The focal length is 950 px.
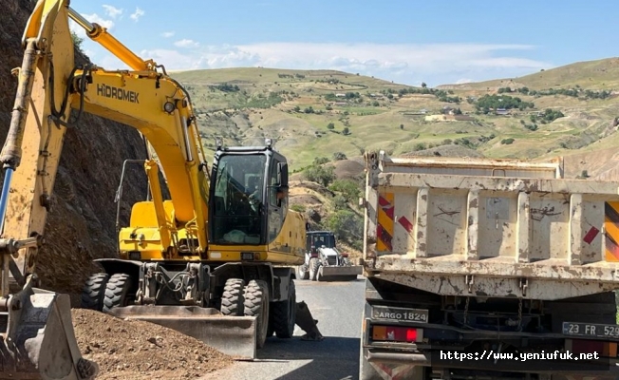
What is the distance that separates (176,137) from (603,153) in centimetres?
6942

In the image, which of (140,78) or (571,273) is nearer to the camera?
(571,273)

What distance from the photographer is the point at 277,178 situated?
15508 millimetres

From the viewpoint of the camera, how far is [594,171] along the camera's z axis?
241ft

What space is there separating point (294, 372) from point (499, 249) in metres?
4.07

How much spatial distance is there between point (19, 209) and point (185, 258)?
6542 mm

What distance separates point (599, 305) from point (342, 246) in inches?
1758

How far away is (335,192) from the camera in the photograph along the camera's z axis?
6438cm

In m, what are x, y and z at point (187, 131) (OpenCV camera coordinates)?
(-1.86, -0.89, 14.45)

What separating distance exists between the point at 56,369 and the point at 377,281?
3447 mm

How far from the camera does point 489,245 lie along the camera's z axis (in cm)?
945

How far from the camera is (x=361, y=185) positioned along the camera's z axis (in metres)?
67.9

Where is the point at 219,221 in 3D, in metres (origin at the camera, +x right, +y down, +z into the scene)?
(-1.44, 0.51, 15.23)

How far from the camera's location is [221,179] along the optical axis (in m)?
15.3

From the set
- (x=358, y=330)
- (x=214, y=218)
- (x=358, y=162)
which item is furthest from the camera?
(x=358, y=162)

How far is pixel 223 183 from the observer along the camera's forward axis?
1532cm

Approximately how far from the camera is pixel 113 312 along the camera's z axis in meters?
14.2

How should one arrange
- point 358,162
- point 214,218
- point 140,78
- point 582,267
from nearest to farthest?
point 582,267, point 140,78, point 214,218, point 358,162

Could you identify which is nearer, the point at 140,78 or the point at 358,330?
the point at 140,78

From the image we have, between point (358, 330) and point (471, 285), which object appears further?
point (358, 330)

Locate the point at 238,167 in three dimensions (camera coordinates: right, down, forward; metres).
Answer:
(-1.14, -0.36, 15.36)

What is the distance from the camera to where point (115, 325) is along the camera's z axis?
13.1 meters

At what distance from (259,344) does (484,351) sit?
5360mm
